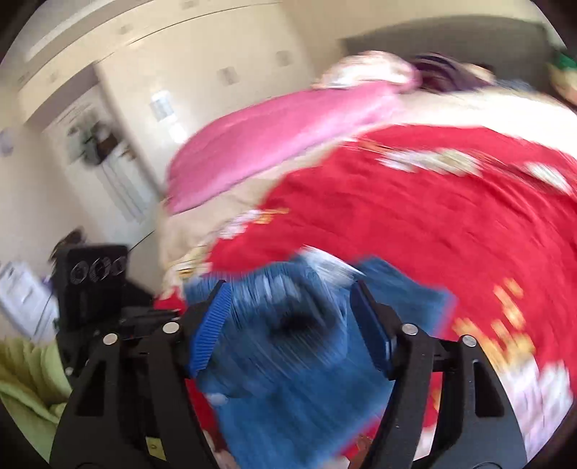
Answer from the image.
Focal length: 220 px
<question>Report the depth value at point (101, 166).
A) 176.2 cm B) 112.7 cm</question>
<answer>A) 176.2 cm</answer>
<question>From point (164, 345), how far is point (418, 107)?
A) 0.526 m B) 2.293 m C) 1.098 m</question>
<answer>C) 1.098 m</answer>
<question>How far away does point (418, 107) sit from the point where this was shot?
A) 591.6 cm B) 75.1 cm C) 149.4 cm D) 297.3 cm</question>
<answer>B) 75.1 cm</answer>
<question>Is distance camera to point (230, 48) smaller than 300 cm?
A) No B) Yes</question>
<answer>B) Yes</answer>
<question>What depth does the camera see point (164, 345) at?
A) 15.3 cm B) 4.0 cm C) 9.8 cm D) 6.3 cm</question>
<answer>D) 6.3 cm</answer>
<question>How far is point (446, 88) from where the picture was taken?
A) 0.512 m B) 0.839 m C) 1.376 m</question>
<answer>B) 0.839 m</answer>
